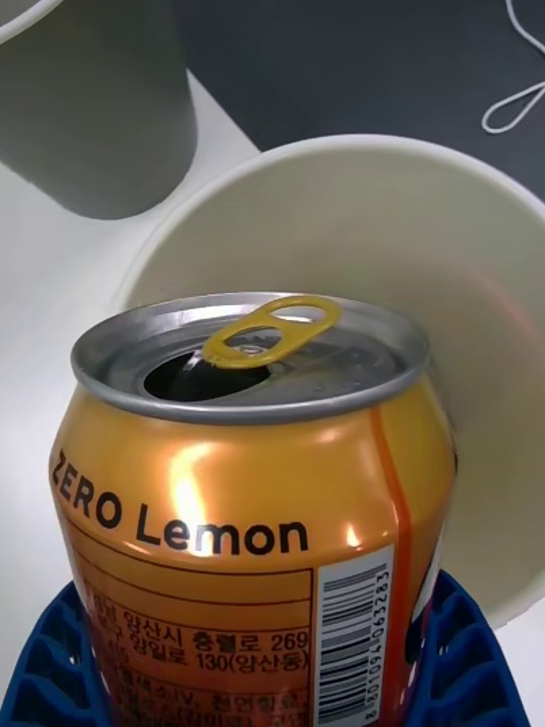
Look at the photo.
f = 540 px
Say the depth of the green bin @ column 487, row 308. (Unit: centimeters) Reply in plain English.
Somewhere near 27.2 centimetres.

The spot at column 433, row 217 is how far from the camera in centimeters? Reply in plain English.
Roughly 25.3 centimetres from the viewpoint.

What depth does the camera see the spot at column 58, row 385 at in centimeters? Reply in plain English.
Close to 47.6 centimetres.

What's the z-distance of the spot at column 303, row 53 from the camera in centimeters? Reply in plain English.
That's 127.1 centimetres.

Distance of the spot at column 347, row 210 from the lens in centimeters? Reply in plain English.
Close to 26.7 centimetres.

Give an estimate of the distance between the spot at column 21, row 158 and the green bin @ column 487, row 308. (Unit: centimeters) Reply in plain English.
They're about 32.5 centimetres apart.

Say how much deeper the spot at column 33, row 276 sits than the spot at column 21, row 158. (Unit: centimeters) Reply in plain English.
Approximately 12.4 centimetres.

